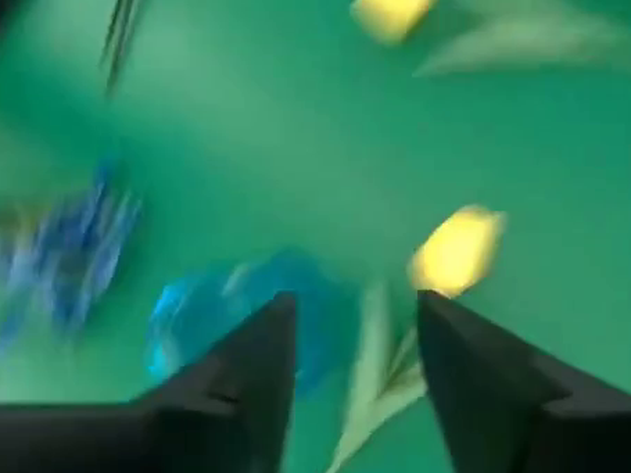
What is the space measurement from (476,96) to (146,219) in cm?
24.5

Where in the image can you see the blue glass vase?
(226, 322)

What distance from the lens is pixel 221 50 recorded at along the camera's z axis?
33.7 centimetres

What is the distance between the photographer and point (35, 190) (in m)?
0.37

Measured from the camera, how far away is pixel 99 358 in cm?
33.1

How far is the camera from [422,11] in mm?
288

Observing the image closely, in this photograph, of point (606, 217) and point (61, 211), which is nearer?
point (606, 217)

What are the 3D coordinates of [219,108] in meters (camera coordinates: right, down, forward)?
(-0.070, -0.094, 0.330)

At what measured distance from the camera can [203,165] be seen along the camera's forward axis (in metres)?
0.33

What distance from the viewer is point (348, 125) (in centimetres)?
29.8

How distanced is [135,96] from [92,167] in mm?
66

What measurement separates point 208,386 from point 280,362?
0.02 meters

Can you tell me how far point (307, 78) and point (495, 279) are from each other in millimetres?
182

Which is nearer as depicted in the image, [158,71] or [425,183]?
[425,183]

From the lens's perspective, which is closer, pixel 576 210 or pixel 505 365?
pixel 505 365

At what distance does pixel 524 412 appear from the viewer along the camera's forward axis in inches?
2.38

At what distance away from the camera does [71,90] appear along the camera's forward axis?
1.234 ft

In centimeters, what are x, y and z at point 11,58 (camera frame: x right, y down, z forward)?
(-27.4, -16.0, 40.3)
